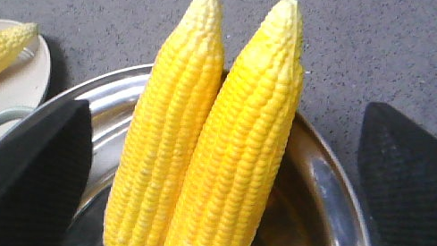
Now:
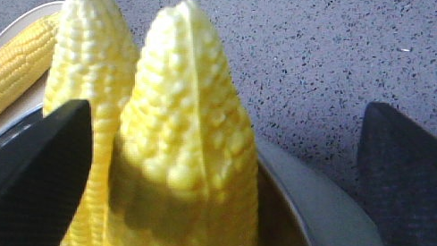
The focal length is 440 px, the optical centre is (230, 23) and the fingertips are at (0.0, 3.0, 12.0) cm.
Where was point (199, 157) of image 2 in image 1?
[291, 70]
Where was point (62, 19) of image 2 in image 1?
[195, 5]
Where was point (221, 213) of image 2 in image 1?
[293, 100]
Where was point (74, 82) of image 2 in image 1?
[197, 41]
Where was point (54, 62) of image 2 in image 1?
[180, 29]
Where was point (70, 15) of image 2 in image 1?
[204, 3]
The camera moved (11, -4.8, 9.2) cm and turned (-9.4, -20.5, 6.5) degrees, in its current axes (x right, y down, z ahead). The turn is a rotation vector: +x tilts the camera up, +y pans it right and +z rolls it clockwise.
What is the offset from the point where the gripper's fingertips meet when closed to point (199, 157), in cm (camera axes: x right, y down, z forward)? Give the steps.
Same point in image 1: (291, 70)
Lens distortion: small
With the camera's turn undone = (291, 70) rotated by (9.4, 20.5, -6.5) degrees = (469, -20)
Shift in x = 469 - 199 = 270 px
Pixels from centre = 469 - 230 = 239 px
Depth = (focal length * move right - pixels from centre * move ahead) / shift = (440 * 11 - 239 * 9.2) / 270 = (4840 - 2198.8) / 270 = 2641.2 / 270 = 9.8 cm
Right of the camera = (x - centre x) * depth / focal length = (199 - 230) * 9.8 / 440 = -0.7 cm
Down from the camera = (y - centre y) * depth / focal length = (157 - 23) * 9.8 / 440 = 3.0 cm
Offset = (right, down, depth) - fingertips = (-0.7, 3.0, 9.8) - (0.0, 3.0, 12.0) = (-0.7, 0.0, -2.2) cm
Is that point where the fingertips would close? yes
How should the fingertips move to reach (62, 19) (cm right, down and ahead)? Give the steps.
Same point in image 1: (195, 5)
Lens distortion: small
With the camera's turn undone = (195, 5) rotated by (9.4, 20.5, -6.5) degrees = (350, -76)
Shift in x = 350 - 62 = 288 px
Pixels from centre = 350 - 230 = 120 px
Depth = (focal length * move right - pixels from centre * move ahead) / shift = (440 * 11 - 120 * 9.2) / 288 = (4840 - 1104) / 288 = 3736 / 288 = 13.0 cm
Right of the camera = (x - centre x) * depth / focal length = (62 - 230) * 13.0 / 440 = -5.0 cm
Down from the camera = (y - centre y) * depth / focal length = (19 - 23) * 13.0 / 440 = -0.1 cm
Offset = (right, down, depth) - fingertips = (-5.0, -0.1, 13.0) - (0.0, 3.0, 12.0) = (-5.0, -3.1, 1.0) cm
Is that point where the fingertips would close? no
